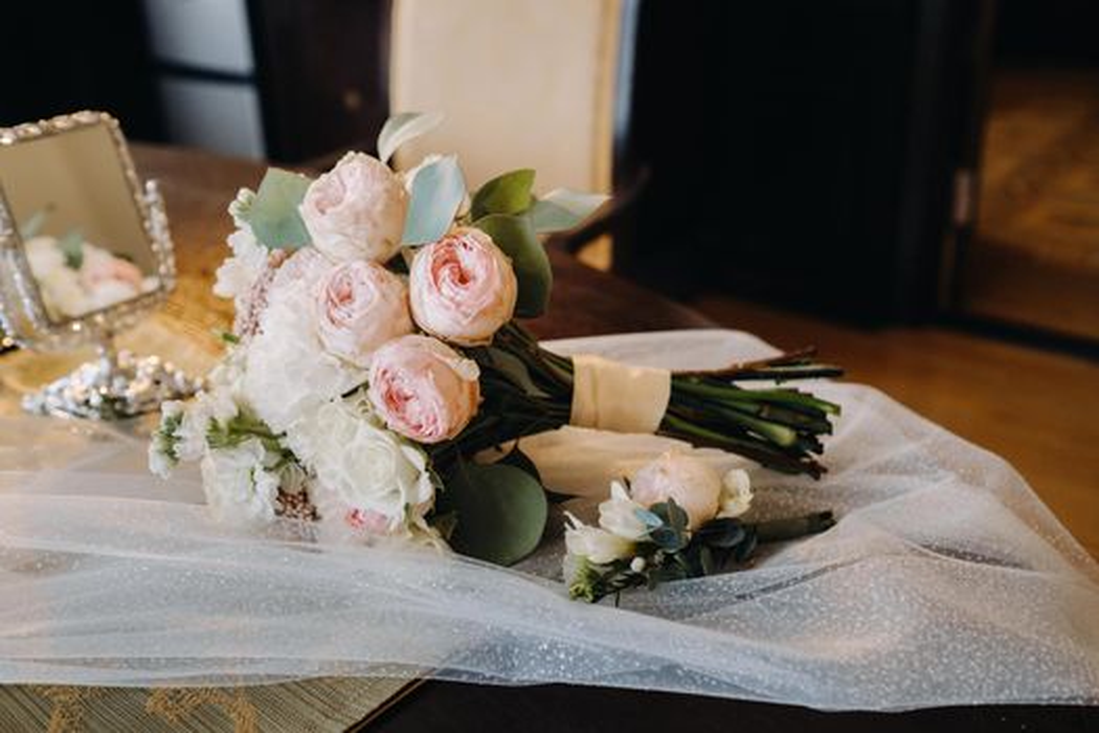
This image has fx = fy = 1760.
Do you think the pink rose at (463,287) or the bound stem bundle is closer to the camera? The pink rose sits closer.
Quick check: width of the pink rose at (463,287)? Looks like 60 mm.
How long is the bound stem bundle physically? around 212 mm
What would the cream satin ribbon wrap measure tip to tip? Best guess, 56 mm.
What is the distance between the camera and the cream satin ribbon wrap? The camera is 1027 mm from the cream satin ribbon wrap.
